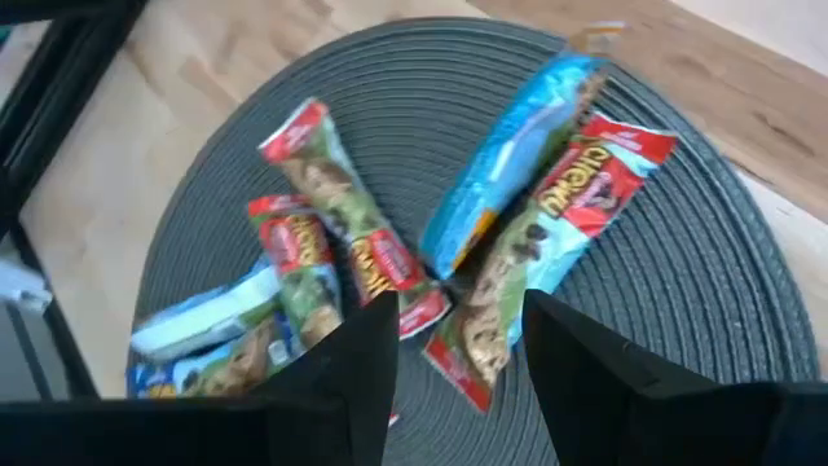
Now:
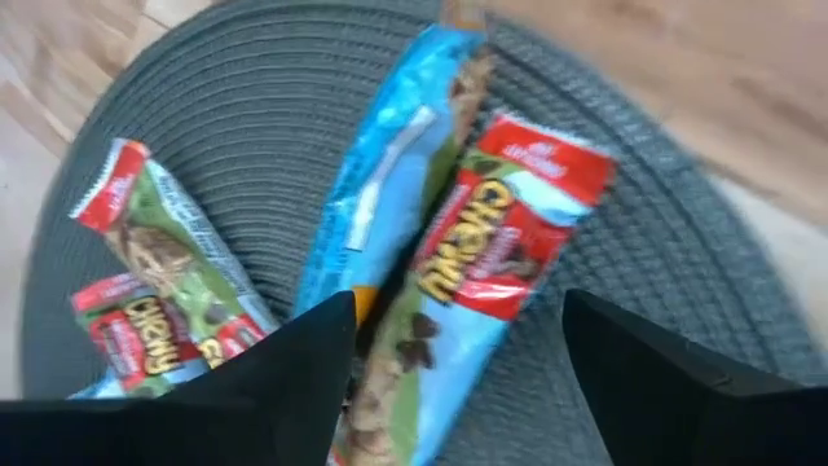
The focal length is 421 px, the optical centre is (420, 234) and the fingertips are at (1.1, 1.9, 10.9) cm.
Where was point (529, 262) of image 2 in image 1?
[613, 198]
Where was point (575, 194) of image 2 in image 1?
[649, 158]
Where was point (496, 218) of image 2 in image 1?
[597, 166]
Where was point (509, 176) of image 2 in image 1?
[606, 145]
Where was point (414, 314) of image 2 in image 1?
[530, 225]
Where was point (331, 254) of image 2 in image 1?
[479, 181]
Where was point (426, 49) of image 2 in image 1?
[565, 62]
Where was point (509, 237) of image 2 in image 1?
[603, 178]
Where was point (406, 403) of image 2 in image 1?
[516, 282]
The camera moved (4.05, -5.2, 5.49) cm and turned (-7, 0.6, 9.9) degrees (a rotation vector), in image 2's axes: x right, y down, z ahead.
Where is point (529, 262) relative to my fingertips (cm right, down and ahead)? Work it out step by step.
Match in image 1: (613, 198)
Lens distortion: small
Without the rotation = (613, 198) rotated by (7, -0.6, -9.9) degrees = (598, 113)
Parallax in y = 113 - 262 = -149 px
Pixels from centre = 113 - 234 = -121 px
Depth = (focal length * move down - pixels from centre * move ahead) / parallax = (421 * (-5.2) - (-121) * 5.49) / (-149) = (-2189.2 - (-664.29)) / (-149) = -1524.91 / (-149) = 10.2 cm
Right of the camera = (x - centre x) * depth / focal length = (529 - 420) * 10.2 / 421 = 2.6 cm
Down from the camera = (y - centre y) * depth / focal length = (262 - 234) * 10.2 / 421 = 0.7 cm
From the fingertips = (right, down, depth) - fingertips = (2.6, 0.7, 10.2) - (1.1, 1.9, 10.9) = (1.5, -1.2, -0.7) cm
Between the fingers? maybe
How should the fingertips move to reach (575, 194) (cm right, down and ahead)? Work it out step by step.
Match in image 1: (649, 158)
Lens distortion: small
Without the rotation = (649, 158) rotated by (7, -0.6, -9.9) degrees = (630, 65)
Parallax in y = 65 - 194 = -129 px
Pixels from centre = 65 - 234 = -169 px
Depth = (focal length * move down - pixels from centre * move ahead) / parallax = (421 * (-5.2) - (-169) * 5.49) / (-129) = (-2189.2 - (-927.81)) / (-129) = -1261.39 / (-129) = 9.8 cm
Right of the camera = (x - centre x) * depth / focal length = (575 - 420) * 9.8 / 421 = 3.6 cm
Down from the camera = (y - centre y) * depth / focal length = (194 - 234) * 9.8 / 421 = -0.9 cm
From the fingertips = (right, down, depth) - fingertips = (3.6, -0.9, 9.8) - (1.1, 1.9, 10.9) = (2.5, -2.8, -1.1) cm
Between the fingers? no
